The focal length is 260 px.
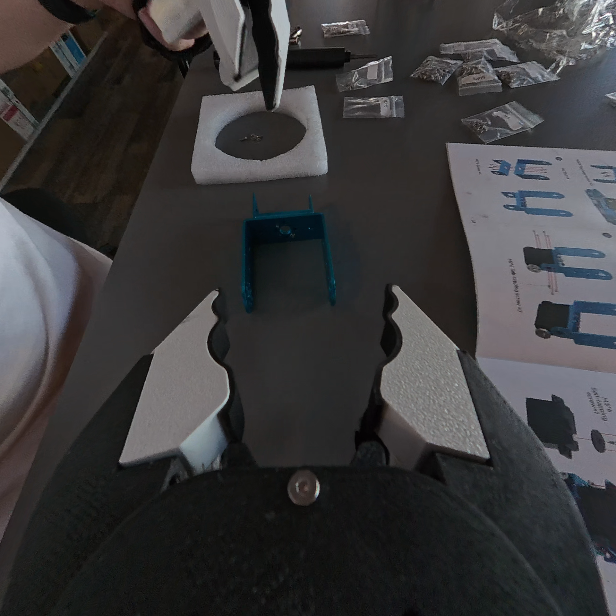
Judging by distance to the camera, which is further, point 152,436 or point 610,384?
point 610,384

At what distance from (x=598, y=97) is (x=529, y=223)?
0.219 meters

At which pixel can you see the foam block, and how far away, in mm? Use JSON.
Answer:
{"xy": [260, 166], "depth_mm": 220}

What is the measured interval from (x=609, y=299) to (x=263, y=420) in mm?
218

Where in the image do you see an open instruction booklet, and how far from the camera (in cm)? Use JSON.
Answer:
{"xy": [533, 250], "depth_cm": 17.6}

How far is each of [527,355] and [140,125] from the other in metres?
2.920

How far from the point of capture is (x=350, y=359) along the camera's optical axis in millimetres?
158

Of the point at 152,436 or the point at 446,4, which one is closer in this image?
the point at 152,436

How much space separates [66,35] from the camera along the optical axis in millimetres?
2408

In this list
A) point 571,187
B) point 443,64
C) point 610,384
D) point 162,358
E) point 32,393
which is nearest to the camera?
point 162,358

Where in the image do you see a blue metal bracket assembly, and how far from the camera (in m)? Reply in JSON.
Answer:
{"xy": [286, 233], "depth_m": 0.190}

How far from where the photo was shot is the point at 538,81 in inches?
10.97

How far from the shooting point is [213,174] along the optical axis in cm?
22.0

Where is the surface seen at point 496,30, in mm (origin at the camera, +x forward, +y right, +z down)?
(331, 242, -356)

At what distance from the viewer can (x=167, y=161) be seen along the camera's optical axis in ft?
0.800

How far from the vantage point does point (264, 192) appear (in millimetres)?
222

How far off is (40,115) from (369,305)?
340.9cm

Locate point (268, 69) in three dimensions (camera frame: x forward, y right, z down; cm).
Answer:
(15.8, -2.4, -14.6)

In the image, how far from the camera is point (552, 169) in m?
0.221

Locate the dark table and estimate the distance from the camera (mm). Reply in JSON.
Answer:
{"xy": [173, 206], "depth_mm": 218}

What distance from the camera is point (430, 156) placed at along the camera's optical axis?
0.770 feet
